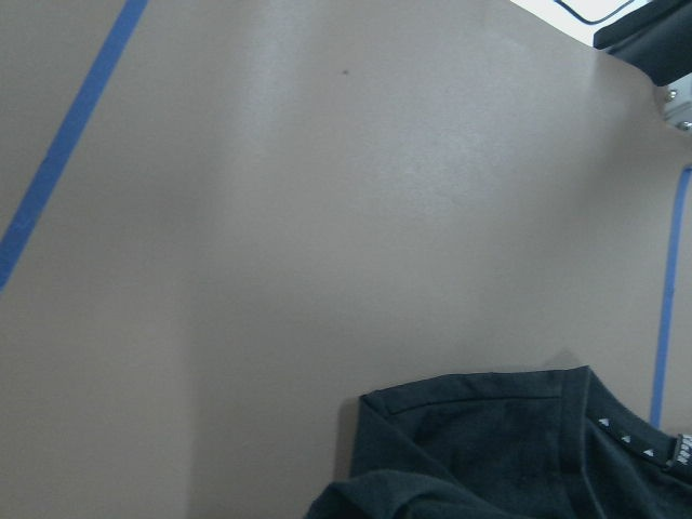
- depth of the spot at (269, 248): 27.0 centimeters
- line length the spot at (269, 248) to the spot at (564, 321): 19.8 centimeters
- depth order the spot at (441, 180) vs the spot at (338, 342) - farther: the spot at (441, 180)
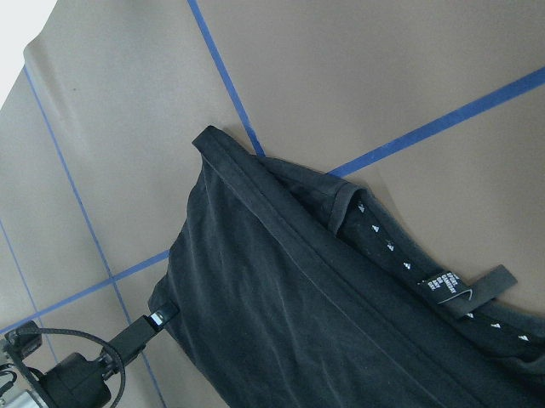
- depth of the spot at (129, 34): 48.8 centimeters
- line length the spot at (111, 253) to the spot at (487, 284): 55.1 centimeters
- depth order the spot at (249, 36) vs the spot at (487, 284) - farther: the spot at (249, 36)
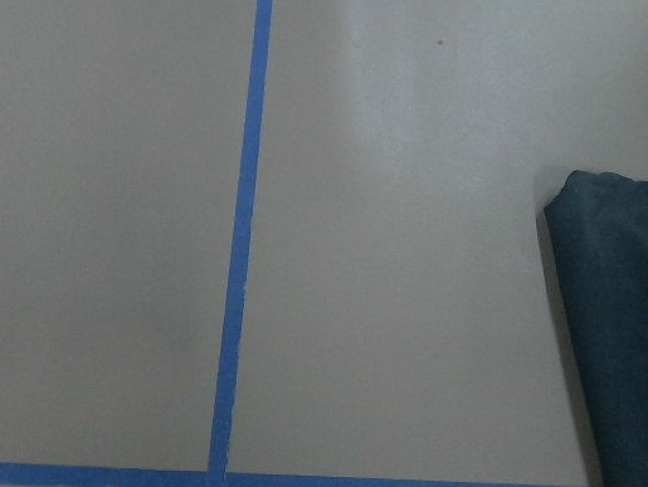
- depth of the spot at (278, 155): 35.1 centimeters
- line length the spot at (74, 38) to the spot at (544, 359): 33.6 centimeters
